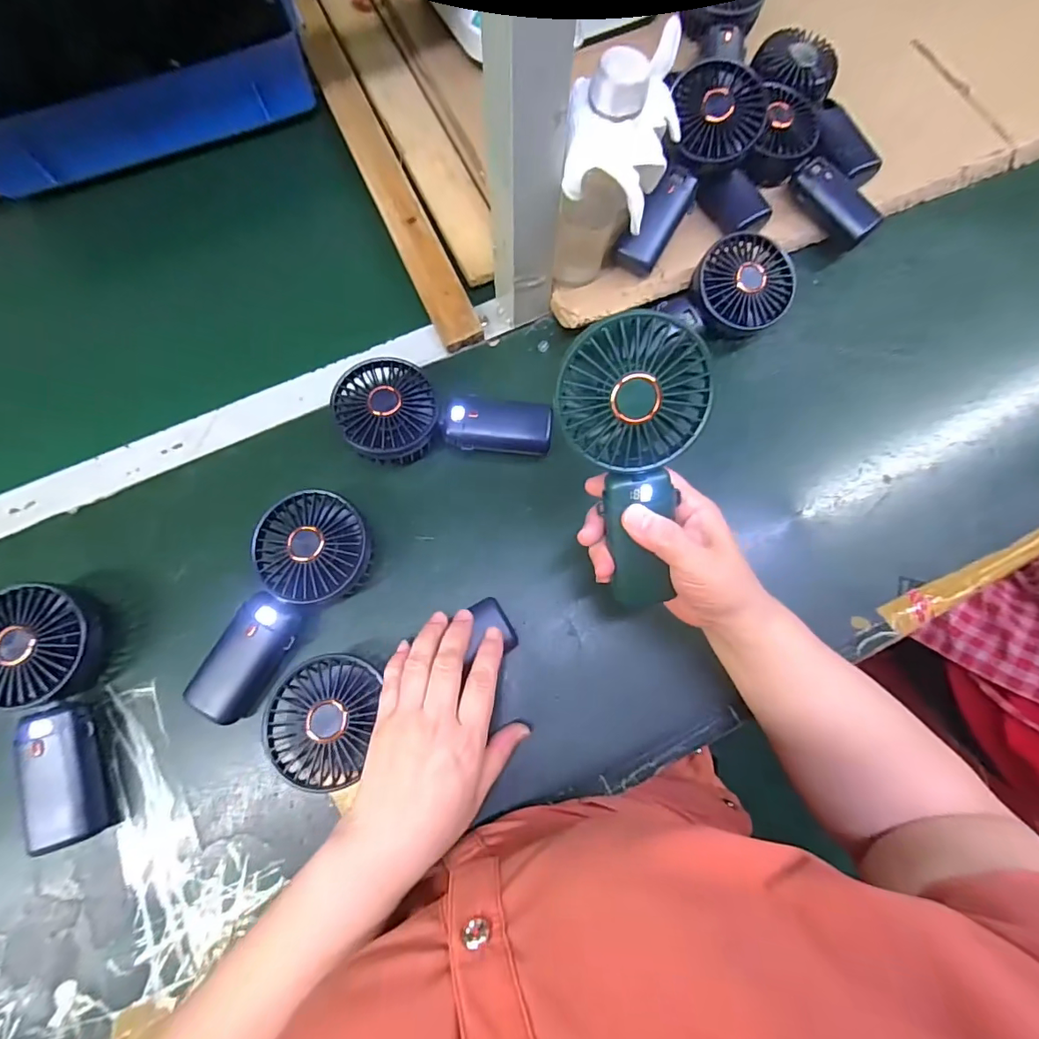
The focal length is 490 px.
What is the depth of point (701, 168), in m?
0.429
